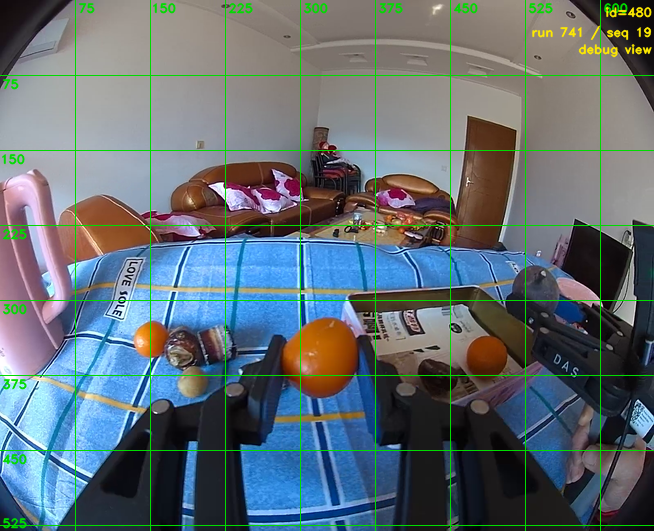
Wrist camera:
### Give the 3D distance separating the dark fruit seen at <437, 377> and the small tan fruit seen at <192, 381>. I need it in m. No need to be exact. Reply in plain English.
roughly 0.2 m

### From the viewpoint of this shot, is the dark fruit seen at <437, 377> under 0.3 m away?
Yes

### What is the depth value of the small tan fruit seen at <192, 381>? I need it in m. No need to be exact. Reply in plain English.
Roughly 0.2 m from the viewpoint.

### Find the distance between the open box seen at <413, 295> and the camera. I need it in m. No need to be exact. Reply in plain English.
Close to 0.3 m.

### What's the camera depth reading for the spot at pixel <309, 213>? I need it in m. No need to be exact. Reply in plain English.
It's 2.7 m away.

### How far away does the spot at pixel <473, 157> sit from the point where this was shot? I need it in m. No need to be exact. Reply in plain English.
I'd estimate 3.2 m.

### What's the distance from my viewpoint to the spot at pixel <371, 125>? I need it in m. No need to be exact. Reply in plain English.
I'd say 3.7 m.

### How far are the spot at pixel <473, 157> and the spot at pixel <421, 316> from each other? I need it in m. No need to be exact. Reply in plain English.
4.4 m or so.

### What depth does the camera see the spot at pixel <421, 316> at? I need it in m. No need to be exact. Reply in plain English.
0.3 m or so.

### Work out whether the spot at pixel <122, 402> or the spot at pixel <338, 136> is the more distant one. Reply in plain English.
I'd go with the spot at pixel <338, 136>.

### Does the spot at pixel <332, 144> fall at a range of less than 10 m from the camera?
Yes

